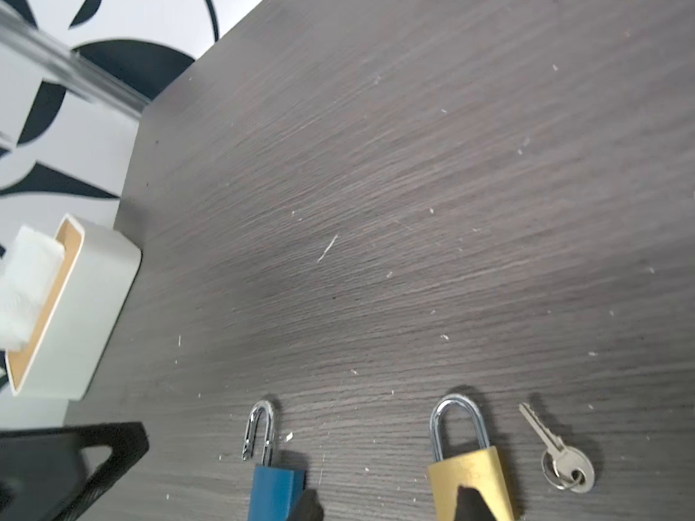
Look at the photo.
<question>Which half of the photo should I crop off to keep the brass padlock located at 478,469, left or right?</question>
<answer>left</answer>
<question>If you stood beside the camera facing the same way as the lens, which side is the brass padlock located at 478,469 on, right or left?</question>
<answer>right</answer>
